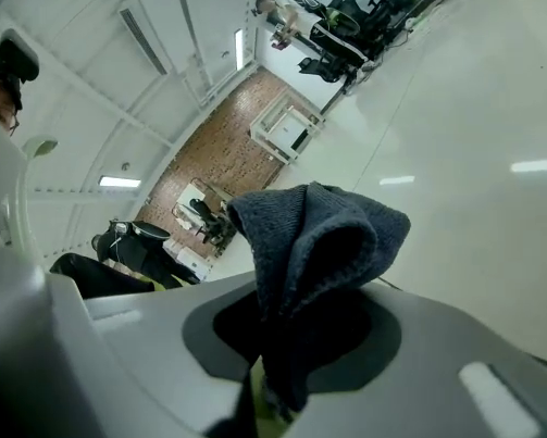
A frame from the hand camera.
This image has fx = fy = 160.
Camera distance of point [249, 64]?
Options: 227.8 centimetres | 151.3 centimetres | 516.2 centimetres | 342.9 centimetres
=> 342.9 centimetres
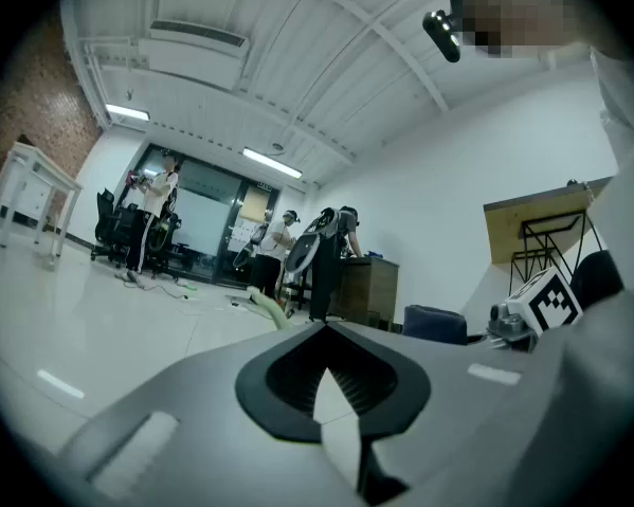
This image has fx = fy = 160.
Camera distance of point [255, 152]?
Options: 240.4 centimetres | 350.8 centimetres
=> 240.4 centimetres
